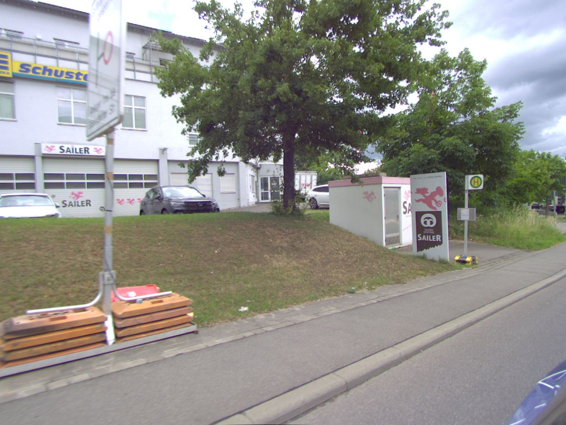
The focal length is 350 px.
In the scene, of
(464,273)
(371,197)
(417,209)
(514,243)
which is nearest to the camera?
(464,273)

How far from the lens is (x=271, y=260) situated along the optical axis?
7131 mm

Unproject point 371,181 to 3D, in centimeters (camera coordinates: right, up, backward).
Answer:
(334, 112, -1336)

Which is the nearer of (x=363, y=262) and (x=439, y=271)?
(x=363, y=262)

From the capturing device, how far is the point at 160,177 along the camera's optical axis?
22946mm

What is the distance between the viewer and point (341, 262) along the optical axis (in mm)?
7915

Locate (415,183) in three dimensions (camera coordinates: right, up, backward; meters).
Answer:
(3.85, 0.80, -10.41)

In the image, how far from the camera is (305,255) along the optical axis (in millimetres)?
7776

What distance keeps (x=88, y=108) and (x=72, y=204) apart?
19.2 m

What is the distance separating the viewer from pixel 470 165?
2010 centimetres

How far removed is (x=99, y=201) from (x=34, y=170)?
12.2 feet

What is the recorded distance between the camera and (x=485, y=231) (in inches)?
640

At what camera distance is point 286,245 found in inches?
313

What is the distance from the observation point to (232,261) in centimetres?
668

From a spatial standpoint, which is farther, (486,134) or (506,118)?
(506,118)

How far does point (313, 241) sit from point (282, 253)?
120 centimetres

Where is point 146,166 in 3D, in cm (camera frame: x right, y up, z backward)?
(-898, 292, -2273)

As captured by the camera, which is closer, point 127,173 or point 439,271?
point 439,271

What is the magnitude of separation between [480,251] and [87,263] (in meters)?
12.5

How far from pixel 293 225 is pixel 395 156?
11.5 m

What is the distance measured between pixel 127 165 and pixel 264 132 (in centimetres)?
1574

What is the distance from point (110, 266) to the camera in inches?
211

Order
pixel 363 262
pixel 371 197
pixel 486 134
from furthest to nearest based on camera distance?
1. pixel 486 134
2. pixel 371 197
3. pixel 363 262
